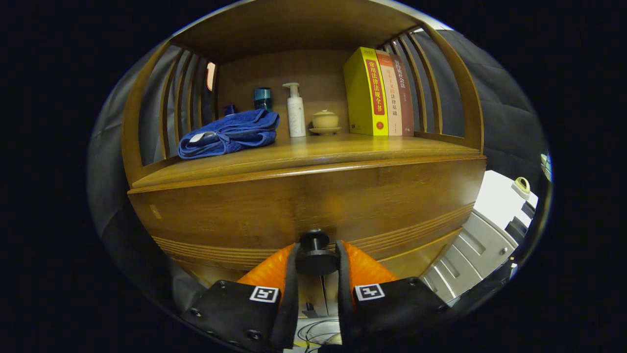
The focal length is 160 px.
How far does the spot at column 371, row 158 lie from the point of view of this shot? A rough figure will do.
5 inches.

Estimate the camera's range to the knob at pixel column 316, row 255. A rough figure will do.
4 inches.

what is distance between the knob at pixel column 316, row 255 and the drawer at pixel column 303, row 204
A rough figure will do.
2 inches.

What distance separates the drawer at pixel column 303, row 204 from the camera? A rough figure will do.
5 inches.

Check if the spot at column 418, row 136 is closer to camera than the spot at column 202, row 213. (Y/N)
N.

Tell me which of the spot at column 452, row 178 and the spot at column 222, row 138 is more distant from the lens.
The spot at column 222, row 138.

